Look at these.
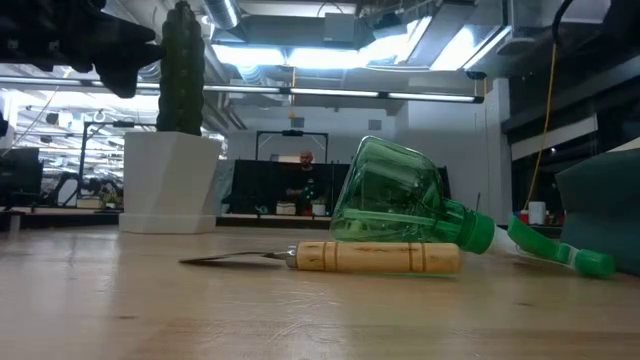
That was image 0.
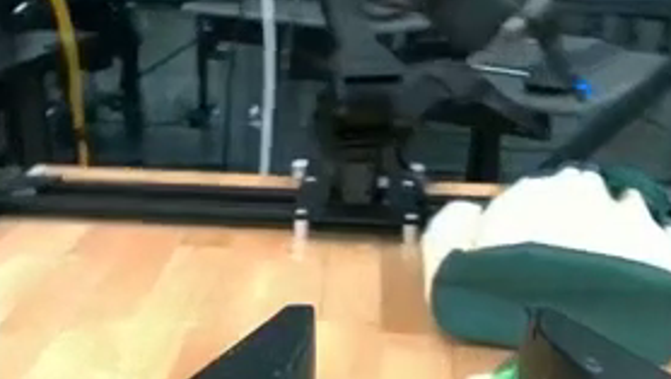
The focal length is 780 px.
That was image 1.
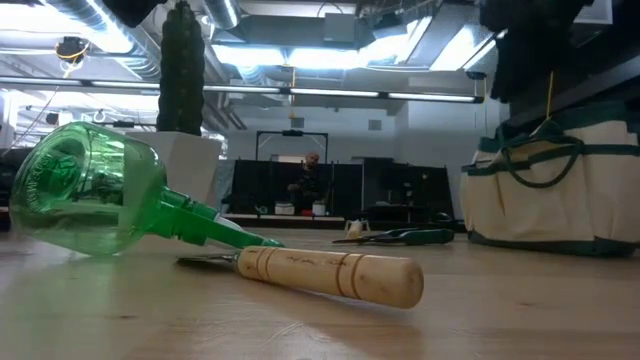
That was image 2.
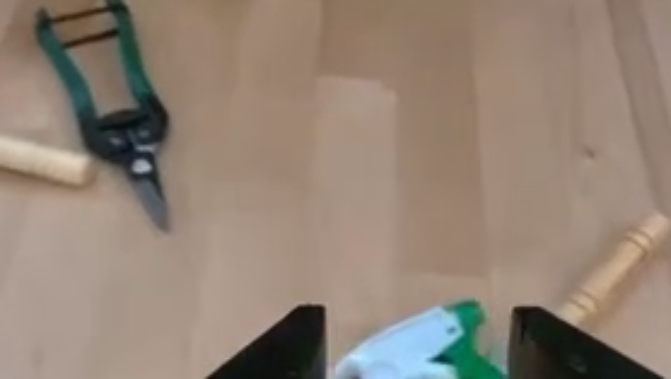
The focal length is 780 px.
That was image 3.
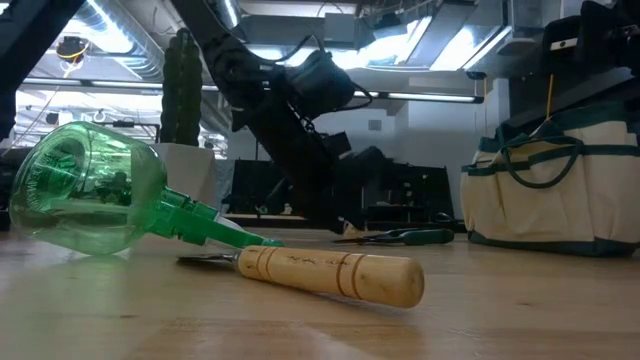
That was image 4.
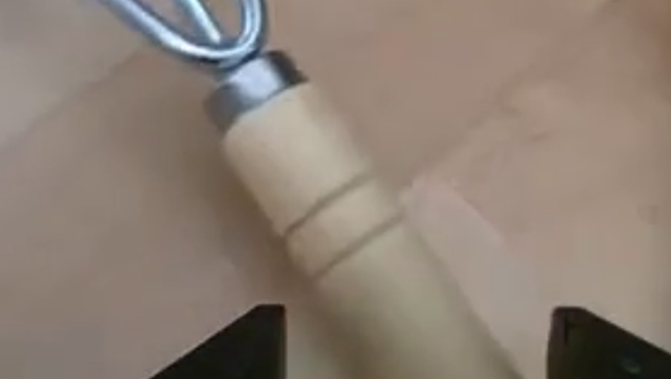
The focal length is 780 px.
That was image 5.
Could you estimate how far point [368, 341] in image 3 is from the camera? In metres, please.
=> 0.353 meters.
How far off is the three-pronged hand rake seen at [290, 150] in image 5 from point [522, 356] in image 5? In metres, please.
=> 0.049 meters.
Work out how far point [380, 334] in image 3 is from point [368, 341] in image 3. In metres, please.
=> 0.007 meters.
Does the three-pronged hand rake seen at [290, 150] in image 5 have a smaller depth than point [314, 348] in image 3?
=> No.
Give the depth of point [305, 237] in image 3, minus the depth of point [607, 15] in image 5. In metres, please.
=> 0.245 meters.
